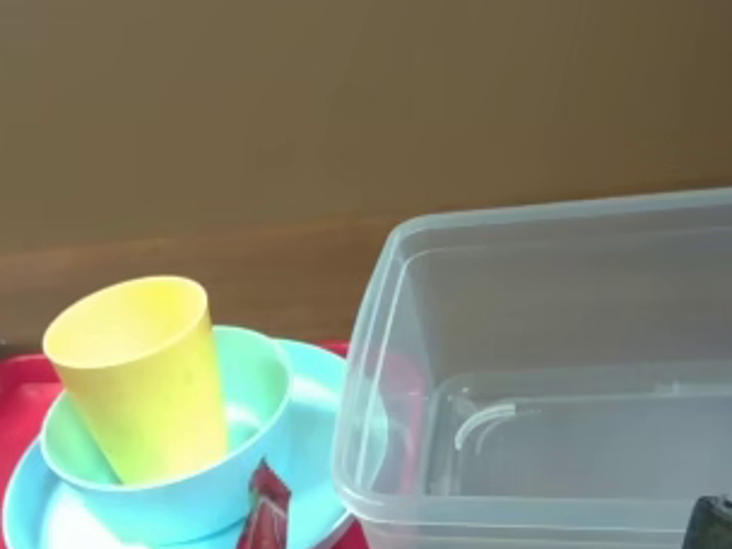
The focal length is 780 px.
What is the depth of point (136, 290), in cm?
37.4
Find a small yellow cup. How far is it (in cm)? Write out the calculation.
Location: (150, 364)
Endpoints: (67, 394), (218, 367)
Apparent size = √((218 - 67)² + (394 - 367)²) = 153 px
Real size ≈ 6.5 cm
Distance = focal length · real size / apparent size = 780 · 6.5 / 153 = 33.1 cm
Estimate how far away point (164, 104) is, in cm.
62.2
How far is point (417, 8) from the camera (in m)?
0.557
